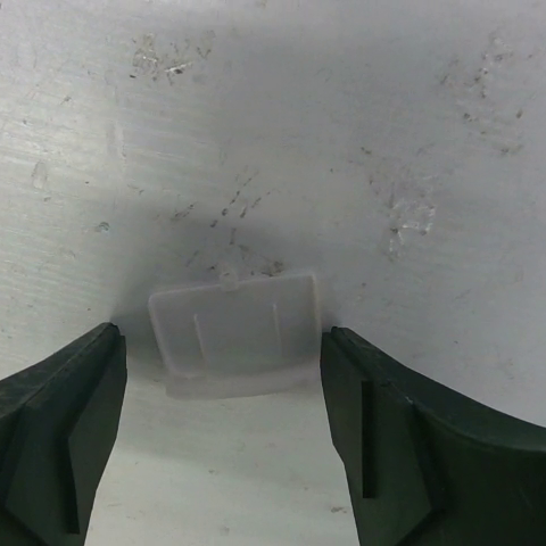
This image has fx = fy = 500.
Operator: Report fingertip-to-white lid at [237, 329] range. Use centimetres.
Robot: Roughly 0.5 cm
